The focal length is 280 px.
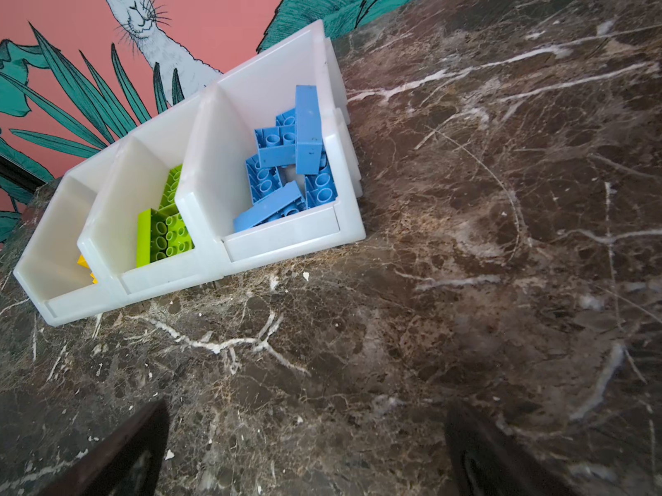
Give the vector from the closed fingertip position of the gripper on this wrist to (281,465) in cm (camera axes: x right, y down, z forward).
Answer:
(-2.1, 7.4, 7.6)

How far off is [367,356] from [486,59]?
25.9 centimetres

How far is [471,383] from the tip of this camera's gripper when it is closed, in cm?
10.8

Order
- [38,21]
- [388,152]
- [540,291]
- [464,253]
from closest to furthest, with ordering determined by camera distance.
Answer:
[540,291], [464,253], [388,152], [38,21]

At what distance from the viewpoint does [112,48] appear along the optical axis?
0.42 m

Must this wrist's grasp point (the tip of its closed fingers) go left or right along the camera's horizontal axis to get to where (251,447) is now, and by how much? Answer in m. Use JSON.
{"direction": "left", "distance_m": 0.043}

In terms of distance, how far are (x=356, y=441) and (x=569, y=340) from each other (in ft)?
0.40

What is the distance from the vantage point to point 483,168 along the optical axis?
0.21m

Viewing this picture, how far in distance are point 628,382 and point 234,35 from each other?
52.7 cm

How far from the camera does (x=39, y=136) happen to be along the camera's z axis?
53.9 centimetres

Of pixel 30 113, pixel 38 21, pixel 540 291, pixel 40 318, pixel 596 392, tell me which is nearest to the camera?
pixel 596 392

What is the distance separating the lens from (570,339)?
0.15 m

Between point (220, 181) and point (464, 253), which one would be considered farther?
point (220, 181)

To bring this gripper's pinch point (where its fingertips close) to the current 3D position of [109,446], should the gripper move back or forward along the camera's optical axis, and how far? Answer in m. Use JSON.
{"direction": "back", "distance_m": 0.027}

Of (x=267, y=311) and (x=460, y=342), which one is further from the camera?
(x=267, y=311)

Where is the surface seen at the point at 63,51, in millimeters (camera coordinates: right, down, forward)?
(-431, -298, 417)

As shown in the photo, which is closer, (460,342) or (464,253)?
(460,342)

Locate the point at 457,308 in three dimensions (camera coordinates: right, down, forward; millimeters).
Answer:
(76, 35, 177)

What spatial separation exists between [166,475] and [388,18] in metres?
0.48

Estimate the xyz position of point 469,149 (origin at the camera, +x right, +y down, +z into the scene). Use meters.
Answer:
(0.104, -0.070, 0.225)

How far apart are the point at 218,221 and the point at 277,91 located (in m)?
0.15

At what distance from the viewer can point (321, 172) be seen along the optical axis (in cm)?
23.6

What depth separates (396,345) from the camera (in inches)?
7.01

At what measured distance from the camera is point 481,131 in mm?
229

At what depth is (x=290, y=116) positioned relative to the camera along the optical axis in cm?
28.9

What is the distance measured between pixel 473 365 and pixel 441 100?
0.21 m

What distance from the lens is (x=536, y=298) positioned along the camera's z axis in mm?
166
